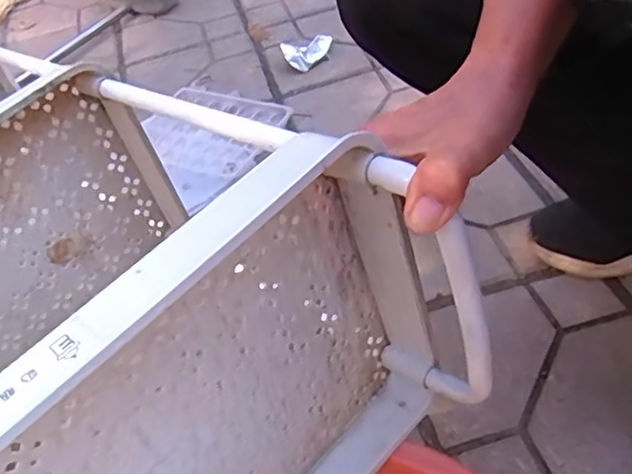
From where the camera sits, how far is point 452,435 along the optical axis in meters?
0.574

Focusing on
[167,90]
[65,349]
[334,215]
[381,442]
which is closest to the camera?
[65,349]

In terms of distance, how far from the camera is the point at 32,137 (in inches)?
20.61

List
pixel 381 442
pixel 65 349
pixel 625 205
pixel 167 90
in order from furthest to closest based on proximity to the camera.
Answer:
pixel 167 90 → pixel 625 205 → pixel 381 442 → pixel 65 349

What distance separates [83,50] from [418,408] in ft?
3.430

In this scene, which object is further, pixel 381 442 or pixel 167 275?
pixel 381 442

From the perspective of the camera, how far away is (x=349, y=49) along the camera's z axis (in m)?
1.093

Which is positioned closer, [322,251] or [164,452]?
[164,452]

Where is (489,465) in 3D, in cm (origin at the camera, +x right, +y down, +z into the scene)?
(15.4, 20.2, 55.2)

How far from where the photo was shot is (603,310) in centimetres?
64.6

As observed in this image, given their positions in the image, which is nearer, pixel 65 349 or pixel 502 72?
pixel 65 349

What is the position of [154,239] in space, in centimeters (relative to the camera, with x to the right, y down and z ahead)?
(-16.4, 0.3, 63.9)

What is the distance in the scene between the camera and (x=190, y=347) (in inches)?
13.08

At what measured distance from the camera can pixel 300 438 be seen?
1.389 feet

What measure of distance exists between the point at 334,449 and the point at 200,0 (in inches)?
44.06

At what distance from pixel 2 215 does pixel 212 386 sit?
0.953 feet

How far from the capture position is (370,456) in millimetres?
436

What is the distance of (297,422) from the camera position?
416 millimetres

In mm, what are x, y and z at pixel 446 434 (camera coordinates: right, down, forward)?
(120, 183, 576)

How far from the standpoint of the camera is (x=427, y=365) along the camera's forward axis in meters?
0.441

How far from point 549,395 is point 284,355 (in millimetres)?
319

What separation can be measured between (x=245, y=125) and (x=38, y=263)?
0.281 meters

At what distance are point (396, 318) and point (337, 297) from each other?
0.177 ft
